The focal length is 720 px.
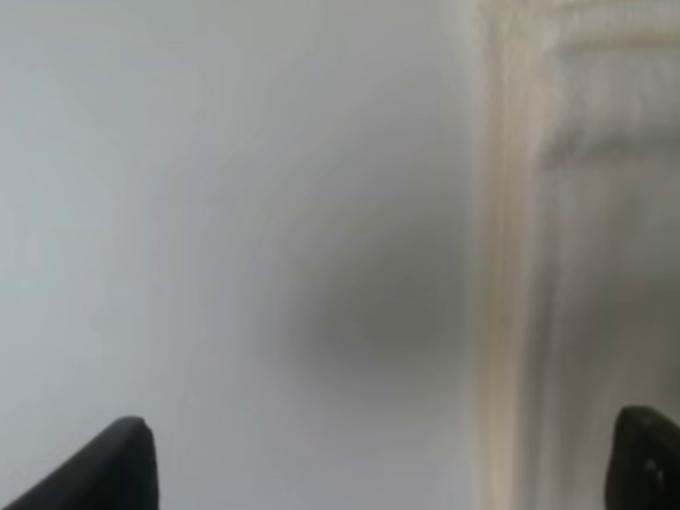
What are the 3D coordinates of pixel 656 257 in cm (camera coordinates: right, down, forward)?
(6.5, 0.0, 14.9)

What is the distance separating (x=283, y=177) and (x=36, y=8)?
0.061m

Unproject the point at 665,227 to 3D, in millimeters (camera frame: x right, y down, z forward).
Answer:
(66, -6, 147)

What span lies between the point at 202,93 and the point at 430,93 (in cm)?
4.7

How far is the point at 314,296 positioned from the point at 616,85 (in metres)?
0.074

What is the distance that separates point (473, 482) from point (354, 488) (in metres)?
0.028

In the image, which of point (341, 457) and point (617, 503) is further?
point (341, 457)

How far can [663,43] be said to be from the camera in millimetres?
138

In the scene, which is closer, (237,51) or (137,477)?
(137,477)

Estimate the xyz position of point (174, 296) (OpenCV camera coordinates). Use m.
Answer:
(-0.036, 0.009, 0.160)

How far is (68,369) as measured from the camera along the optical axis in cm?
16.7

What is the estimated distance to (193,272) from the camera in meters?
0.158

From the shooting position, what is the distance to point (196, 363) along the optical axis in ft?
0.538

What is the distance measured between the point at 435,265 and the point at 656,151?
49 mm

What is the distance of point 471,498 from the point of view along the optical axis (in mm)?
168

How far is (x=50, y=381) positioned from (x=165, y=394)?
0.088 ft

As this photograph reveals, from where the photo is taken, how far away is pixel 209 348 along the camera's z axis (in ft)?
0.534

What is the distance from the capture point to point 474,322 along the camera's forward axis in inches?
6.23

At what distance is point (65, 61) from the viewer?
15.2cm

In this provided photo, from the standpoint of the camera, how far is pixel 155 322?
162 mm

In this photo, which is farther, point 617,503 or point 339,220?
point 339,220
